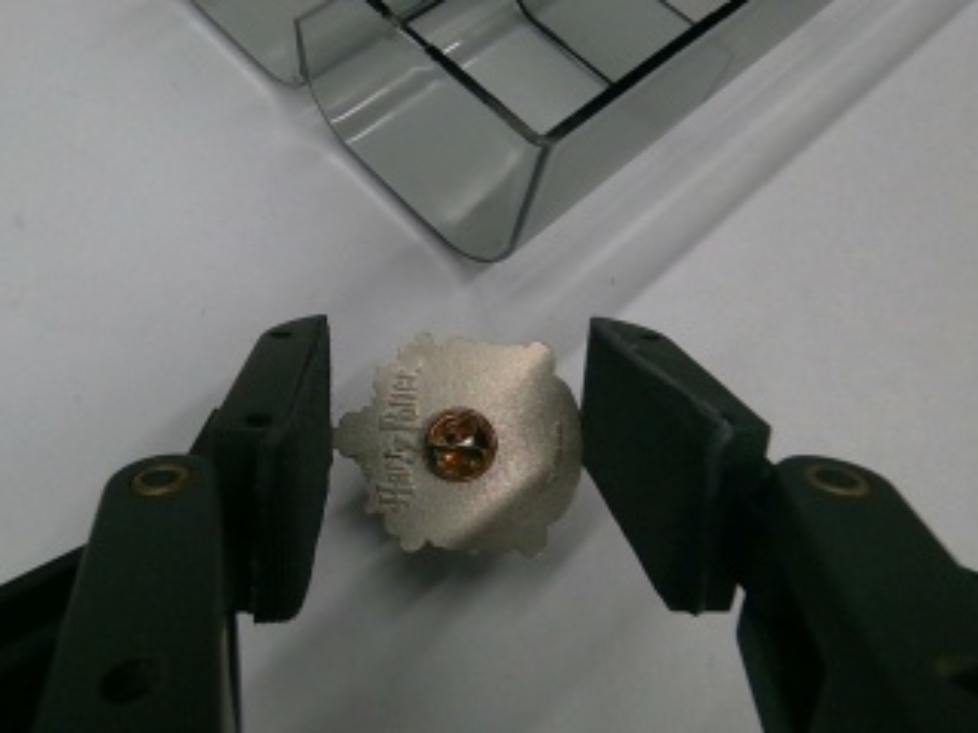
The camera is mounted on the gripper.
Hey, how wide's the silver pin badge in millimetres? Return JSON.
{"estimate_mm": 35}
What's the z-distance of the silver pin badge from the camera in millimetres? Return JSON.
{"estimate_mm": 94}
